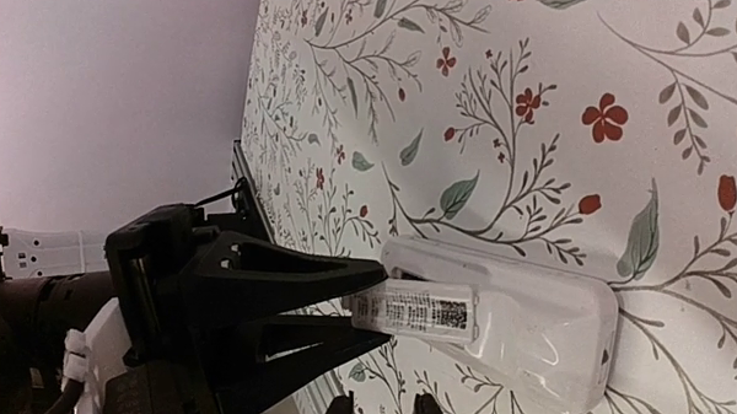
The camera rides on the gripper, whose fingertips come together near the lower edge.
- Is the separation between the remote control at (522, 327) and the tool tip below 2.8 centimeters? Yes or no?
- No.
